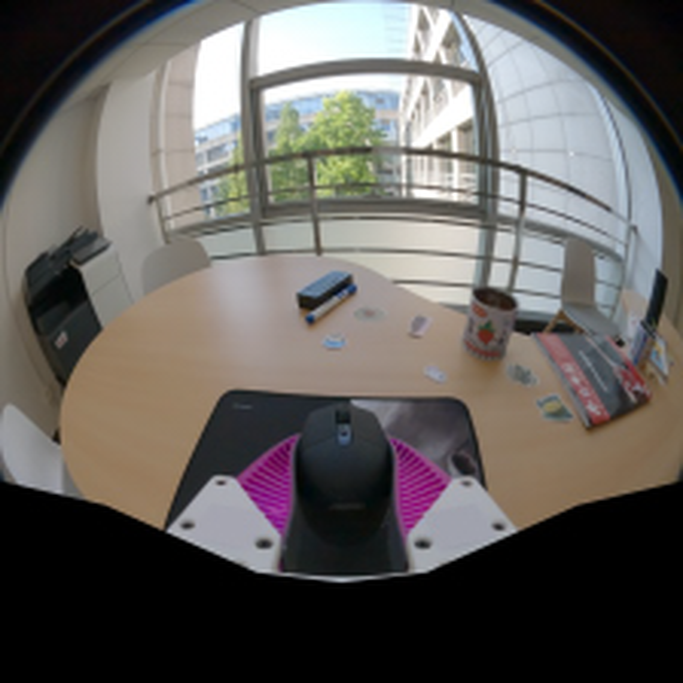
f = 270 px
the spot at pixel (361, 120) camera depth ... 1168 mm
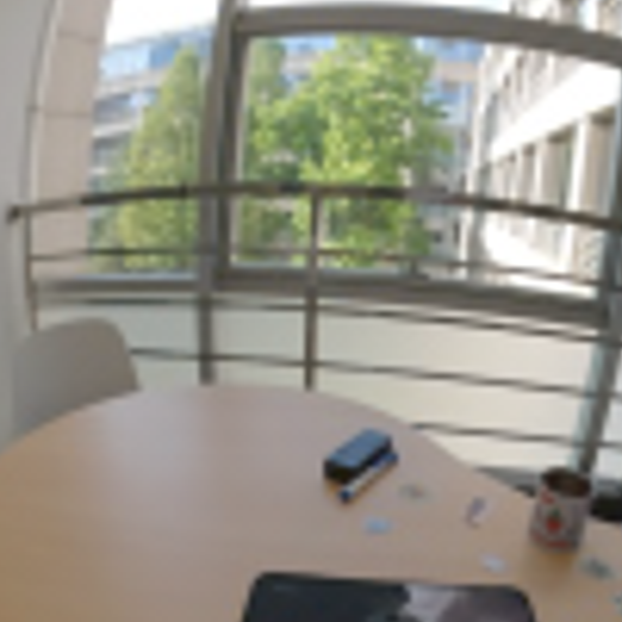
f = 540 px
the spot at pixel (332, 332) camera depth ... 1991 mm
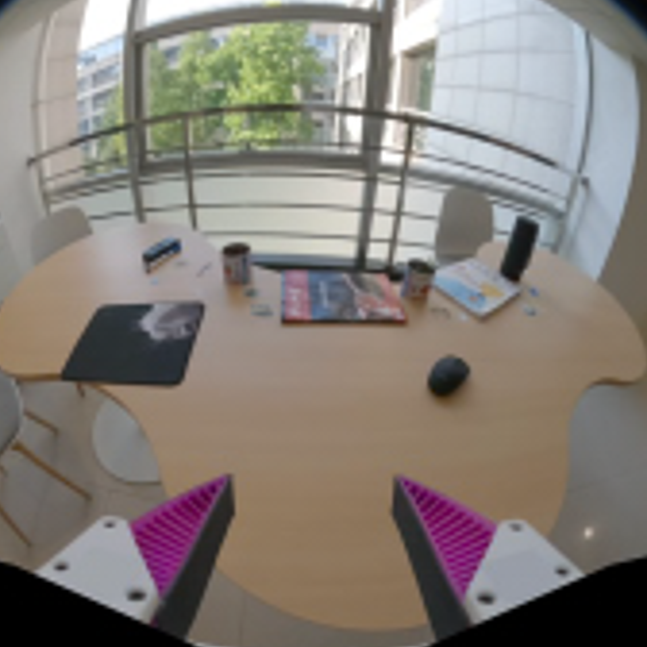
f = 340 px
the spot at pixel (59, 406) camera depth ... 1314 mm
